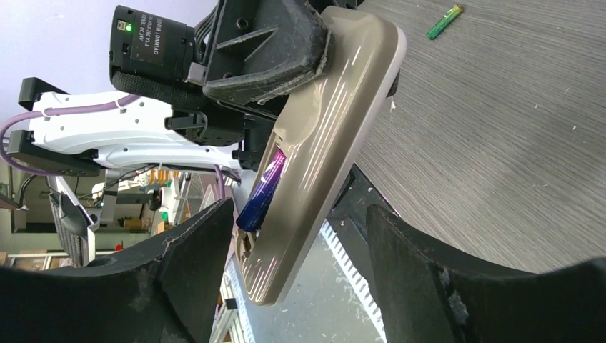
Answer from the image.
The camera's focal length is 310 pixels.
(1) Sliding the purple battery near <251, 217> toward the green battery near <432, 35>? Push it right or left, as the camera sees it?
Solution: right
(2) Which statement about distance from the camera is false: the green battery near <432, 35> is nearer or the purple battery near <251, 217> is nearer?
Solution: the green battery is nearer
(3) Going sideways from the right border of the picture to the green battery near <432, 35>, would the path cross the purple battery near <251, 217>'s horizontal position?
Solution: no
